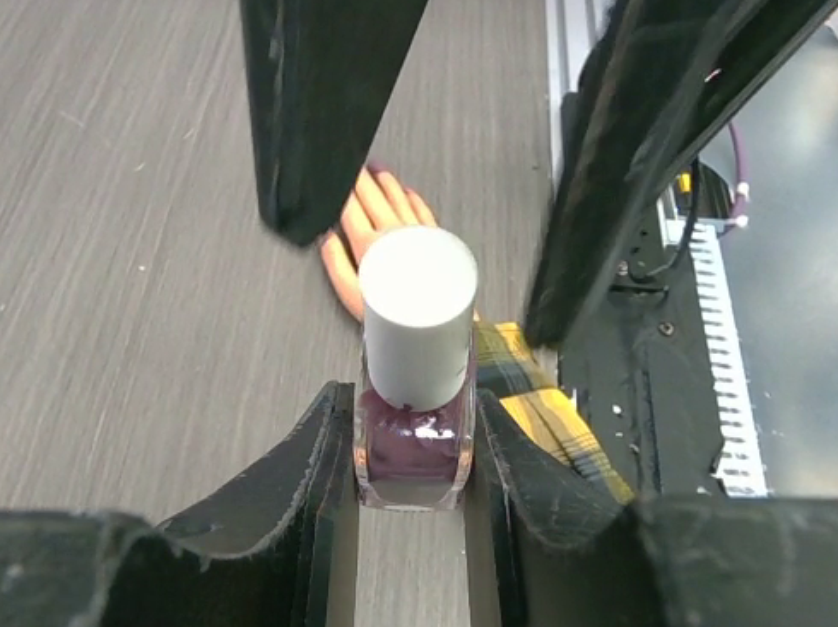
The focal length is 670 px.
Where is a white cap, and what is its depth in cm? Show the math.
Position in the image: (418, 272)
Edges: (365, 318), (471, 318)
Size in the image = 471 − 365 = 106 px
Actual size ≈ 1.3 cm
Distance from the camera = focal length × actual size / size in the image = 670 × 1.3 / 106 = 8.2 cm
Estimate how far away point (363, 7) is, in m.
0.088
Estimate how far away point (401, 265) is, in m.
0.086
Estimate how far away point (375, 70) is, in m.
0.097
